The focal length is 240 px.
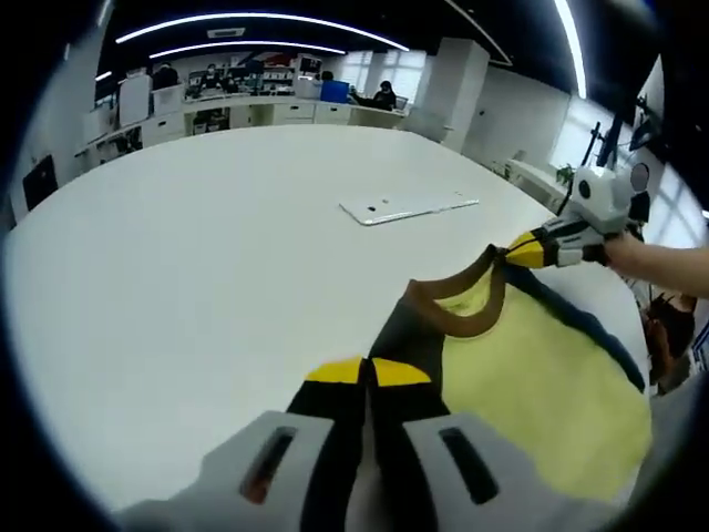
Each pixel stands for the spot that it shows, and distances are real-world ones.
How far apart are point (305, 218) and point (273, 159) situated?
0.21 metres

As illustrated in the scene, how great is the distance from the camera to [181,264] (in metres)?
0.17

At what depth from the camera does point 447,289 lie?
198 mm

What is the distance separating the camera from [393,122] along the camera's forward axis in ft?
8.18

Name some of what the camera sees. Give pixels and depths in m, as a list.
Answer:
- brown collar (449,305): 0.188 m
- white table (199,255): 0.179 m
- garment (521,377): 0.142 m

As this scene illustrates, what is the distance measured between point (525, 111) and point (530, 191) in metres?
2.83

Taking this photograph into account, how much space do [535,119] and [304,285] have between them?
5052 millimetres

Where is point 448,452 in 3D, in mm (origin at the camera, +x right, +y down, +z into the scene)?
(23, 54, 46)

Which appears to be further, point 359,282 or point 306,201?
point 306,201

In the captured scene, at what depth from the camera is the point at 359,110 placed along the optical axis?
2.18 meters

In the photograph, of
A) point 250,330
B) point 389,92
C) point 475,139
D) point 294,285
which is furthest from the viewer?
point 475,139

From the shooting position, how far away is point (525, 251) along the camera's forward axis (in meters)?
0.22

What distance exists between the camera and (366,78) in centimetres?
465.9

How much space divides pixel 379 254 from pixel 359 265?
2.9cm

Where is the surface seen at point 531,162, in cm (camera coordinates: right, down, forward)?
(317.4, -188.3, 331.8)

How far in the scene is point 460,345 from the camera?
0.523 feet

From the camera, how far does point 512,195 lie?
1.821 ft

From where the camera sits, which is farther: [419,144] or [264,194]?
[419,144]
